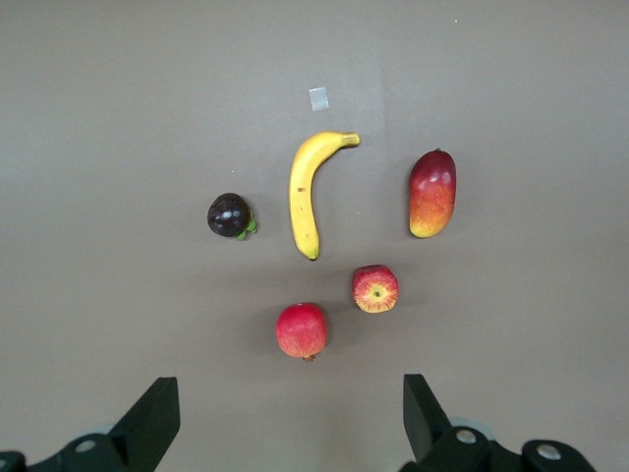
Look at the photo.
Scanning the photo from top to bottom, which of the red-orange mango-like fruit at pixel (433, 174) or the apple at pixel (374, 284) would you reach last? the apple
Should someone push the red-orange mango-like fruit at pixel (433, 174) leftward, as the camera sees it, to bring it within the gripper's reach? yes
After swapping the red-orange mango-like fruit at pixel (433, 174) with the banana, is the red-orange mango-like fruit at pixel (433, 174) on the right or left side of the banana, as seen by the camera? left
Suppose I flip the picture like a mirror. Where does the dark purple fruit at pixel (230, 215) land relative to the apple: left or right? right
If someone viewed this photo upside down, would the apple look lower than the banana to them? no
After a horizontal mirror of the image, is the apple found to the right or left of the dark purple fruit at pixel (230, 215)? left
